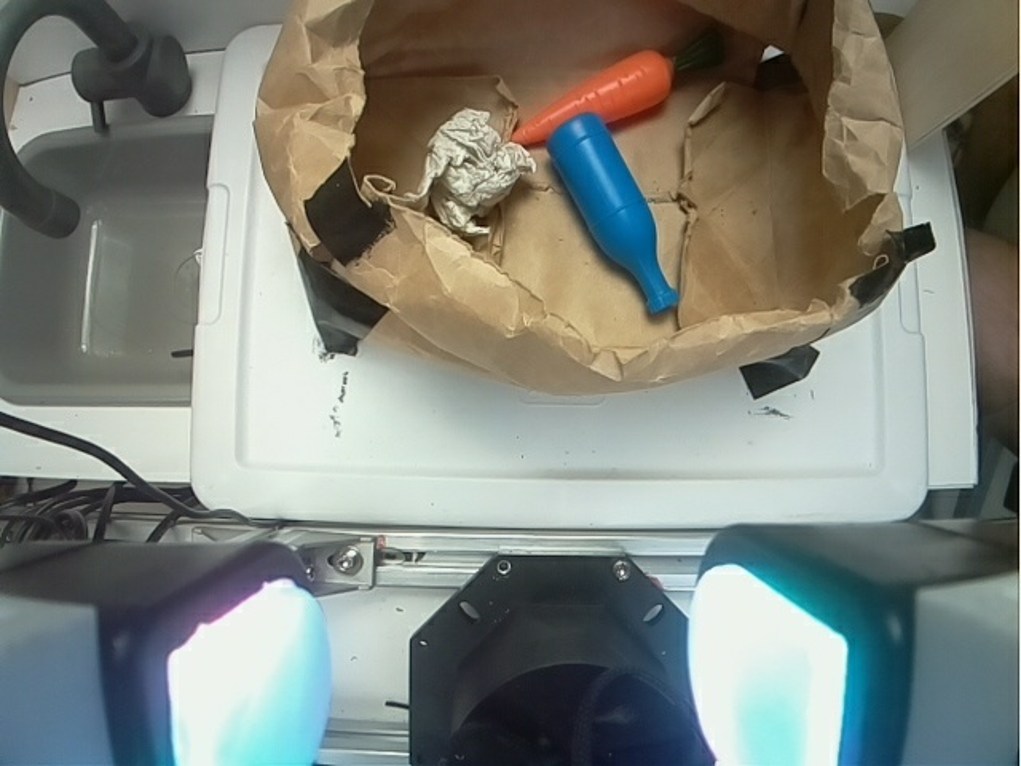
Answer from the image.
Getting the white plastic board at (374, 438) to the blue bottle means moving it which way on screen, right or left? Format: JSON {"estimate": "right"}
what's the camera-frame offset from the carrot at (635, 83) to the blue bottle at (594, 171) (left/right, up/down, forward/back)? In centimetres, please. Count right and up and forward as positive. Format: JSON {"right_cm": -2.6, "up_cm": -5.4, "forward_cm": -1.0}
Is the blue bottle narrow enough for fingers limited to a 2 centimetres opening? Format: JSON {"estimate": false}
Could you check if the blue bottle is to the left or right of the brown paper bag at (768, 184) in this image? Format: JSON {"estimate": "left"}
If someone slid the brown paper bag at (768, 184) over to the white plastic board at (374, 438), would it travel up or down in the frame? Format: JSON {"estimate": "down"}
